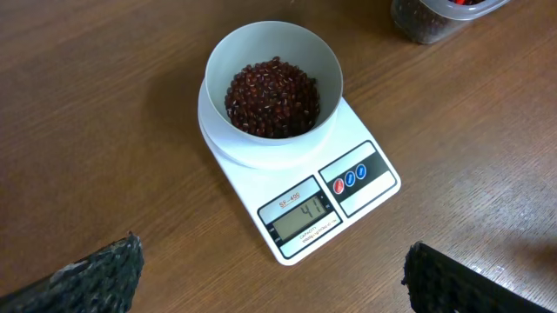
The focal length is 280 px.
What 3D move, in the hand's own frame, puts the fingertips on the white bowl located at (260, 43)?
It needs 0.7 inches to the left, 2.0 inches up and 9.0 inches forward.
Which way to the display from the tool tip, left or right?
Right, I think.
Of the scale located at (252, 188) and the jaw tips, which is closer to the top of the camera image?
The scale located at (252, 188) is closer to the top edge than the jaw tips.
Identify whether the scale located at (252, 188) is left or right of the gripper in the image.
The scale? left.
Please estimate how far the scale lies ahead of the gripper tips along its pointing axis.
6.5 inches from the fingertips.
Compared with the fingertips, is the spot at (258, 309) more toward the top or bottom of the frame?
The spot at (258, 309) is closer to the bottom edge than the fingertips.
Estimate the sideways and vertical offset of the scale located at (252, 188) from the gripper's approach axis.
The in-plane displacement from the gripper axis to the scale located at (252, 188) amounts to 1.0 inches to the left and 3.0 inches down.
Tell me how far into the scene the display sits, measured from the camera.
About 10.9 inches from the camera.
